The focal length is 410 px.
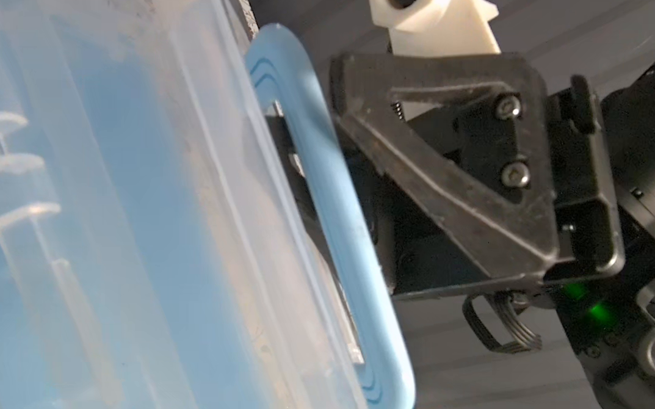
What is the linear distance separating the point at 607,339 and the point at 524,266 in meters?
0.109

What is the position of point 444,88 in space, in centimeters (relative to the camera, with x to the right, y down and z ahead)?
(3.3, -3.0, 12.2)

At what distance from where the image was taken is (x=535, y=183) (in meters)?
0.126

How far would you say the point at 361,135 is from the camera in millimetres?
102

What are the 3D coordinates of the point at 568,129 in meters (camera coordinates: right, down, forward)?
(0.083, -0.023, 0.148)

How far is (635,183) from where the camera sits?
178 mm

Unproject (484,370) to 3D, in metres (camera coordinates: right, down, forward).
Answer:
(0.228, 0.229, 0.582)

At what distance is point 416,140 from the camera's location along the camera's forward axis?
0.108m

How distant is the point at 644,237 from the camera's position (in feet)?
0.601

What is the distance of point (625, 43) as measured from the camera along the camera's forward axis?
48.7cm

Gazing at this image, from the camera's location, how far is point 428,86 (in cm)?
11.8

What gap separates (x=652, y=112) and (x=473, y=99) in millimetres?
100

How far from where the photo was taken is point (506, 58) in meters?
0.137

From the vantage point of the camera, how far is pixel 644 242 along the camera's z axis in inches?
7.25
